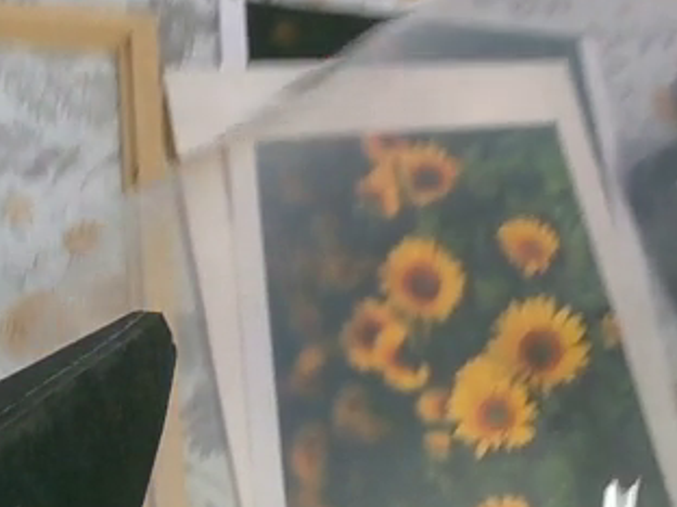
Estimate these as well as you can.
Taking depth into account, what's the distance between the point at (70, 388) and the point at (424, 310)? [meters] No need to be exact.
distance from the point at (70, 388) to the point at (424, 310) is roughly 0.48m
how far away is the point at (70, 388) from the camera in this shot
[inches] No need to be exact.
Measured from the camera, the point at (70, 388) is 5in away.
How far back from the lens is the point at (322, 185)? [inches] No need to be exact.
The camera is separated from the point at (322, 185) by 23in.
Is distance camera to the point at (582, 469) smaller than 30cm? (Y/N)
N
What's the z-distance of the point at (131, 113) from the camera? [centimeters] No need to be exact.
In camera coordinates, the point at (131, 113) has a depth of 56cm.
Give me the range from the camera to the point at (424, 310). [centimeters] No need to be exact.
Looking through the camera, the point at (424, 310) is about 59cm away.
